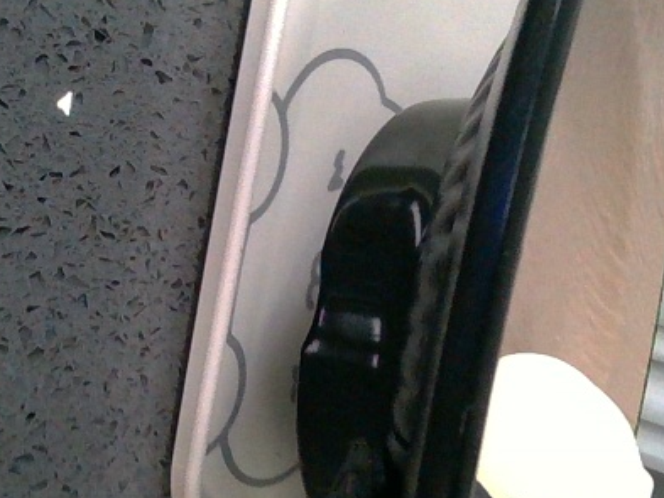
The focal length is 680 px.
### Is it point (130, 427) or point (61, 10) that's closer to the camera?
point (61, 10)

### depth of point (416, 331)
72 mm

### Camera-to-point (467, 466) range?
64 mm

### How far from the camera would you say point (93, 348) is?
130 mm

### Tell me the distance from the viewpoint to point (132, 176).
130 mm

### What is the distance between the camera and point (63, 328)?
124 mm

